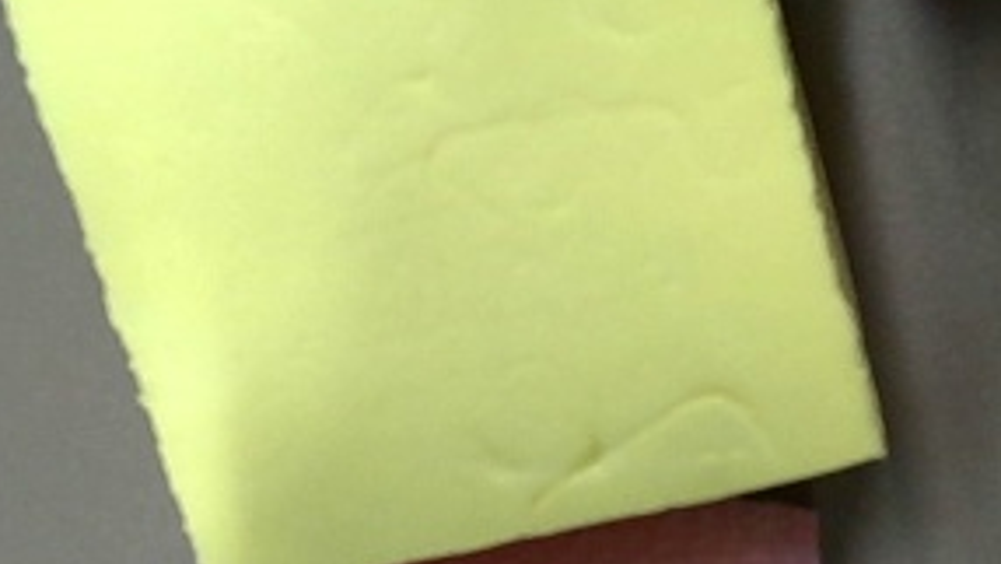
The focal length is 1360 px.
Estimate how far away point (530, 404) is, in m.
0.113
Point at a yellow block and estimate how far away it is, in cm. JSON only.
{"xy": [428, 134], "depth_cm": 10.9}
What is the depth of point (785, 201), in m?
0.107
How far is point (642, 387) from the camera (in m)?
0.111
